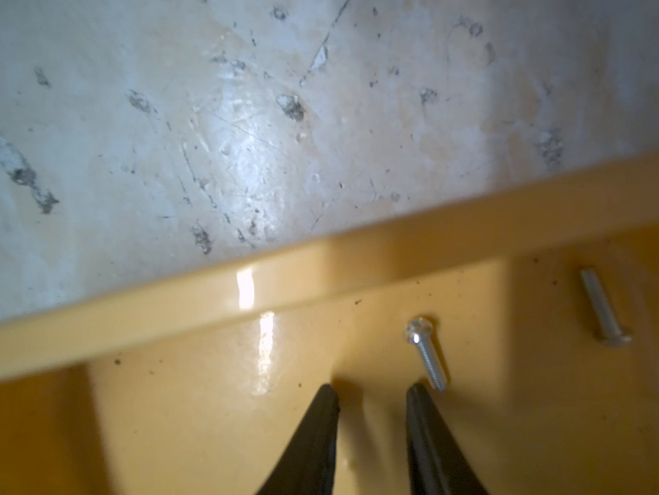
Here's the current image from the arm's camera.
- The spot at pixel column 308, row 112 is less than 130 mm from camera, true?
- Yes
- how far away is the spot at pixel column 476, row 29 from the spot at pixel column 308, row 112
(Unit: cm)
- 5.5 cm
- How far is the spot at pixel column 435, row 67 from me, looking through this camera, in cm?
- 8.0 cm
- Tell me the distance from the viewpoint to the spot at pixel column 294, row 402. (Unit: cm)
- 10.2 cm
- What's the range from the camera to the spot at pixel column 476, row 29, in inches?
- 3.0 in
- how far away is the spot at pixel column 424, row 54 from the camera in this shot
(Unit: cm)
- 8.0 cm
